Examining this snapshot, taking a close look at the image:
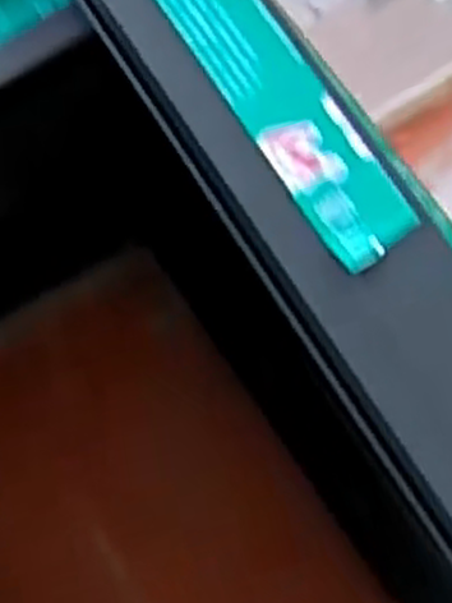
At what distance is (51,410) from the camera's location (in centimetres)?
94.2

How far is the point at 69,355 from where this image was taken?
37.39 inches

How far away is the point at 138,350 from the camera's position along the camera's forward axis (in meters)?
0.951

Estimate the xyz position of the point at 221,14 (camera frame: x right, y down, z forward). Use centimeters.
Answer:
(-0.2, -13.5, 46.7)

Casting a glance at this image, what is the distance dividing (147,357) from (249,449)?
0.126m

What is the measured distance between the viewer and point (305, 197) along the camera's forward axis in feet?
1.458

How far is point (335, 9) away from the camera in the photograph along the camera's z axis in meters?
1.135

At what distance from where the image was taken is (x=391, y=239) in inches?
17.38

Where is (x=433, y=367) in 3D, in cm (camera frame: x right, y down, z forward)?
(8.0, 2.5, 40.1)

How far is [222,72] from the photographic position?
0.458 meters

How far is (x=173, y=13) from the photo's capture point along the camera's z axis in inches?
18.37

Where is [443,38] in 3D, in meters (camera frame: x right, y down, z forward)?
(0.242, -0.293, 1.122)

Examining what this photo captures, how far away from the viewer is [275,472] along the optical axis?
3.096 ft

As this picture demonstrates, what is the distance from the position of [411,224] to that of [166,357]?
53.1 centimetres
